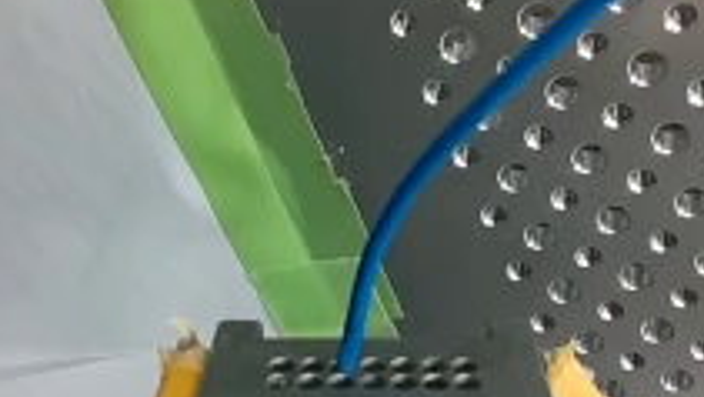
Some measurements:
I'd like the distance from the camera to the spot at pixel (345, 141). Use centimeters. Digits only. 27.2
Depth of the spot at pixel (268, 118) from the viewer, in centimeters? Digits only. 27.4
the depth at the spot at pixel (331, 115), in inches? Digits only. 10.6
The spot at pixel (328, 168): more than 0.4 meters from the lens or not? No.
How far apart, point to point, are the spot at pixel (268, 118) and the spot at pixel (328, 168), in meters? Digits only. 0.022
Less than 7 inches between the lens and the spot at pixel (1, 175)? No.
